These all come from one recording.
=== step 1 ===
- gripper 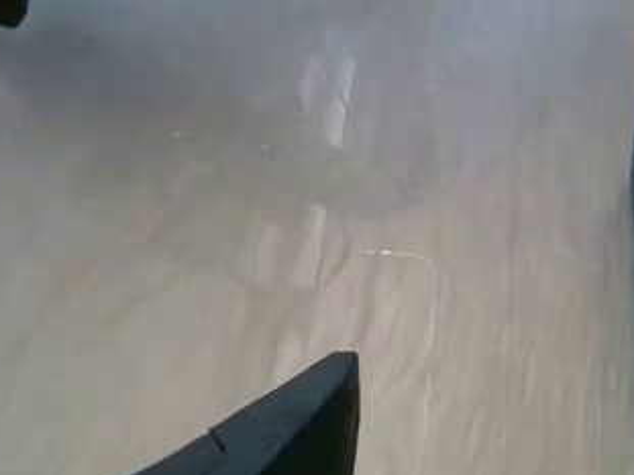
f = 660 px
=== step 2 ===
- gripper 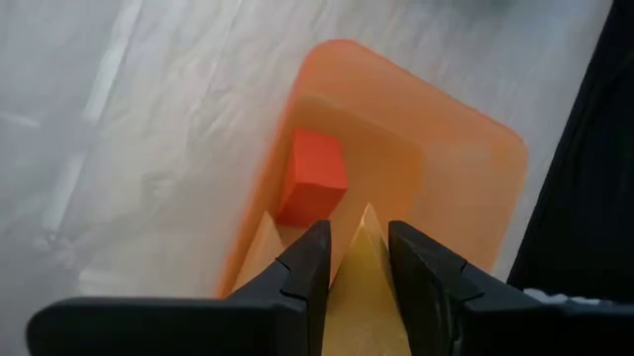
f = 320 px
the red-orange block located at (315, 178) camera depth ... 17.2 cm
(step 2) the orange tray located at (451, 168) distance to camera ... 23.6 cm
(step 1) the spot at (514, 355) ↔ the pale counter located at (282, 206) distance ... 12.6 cm
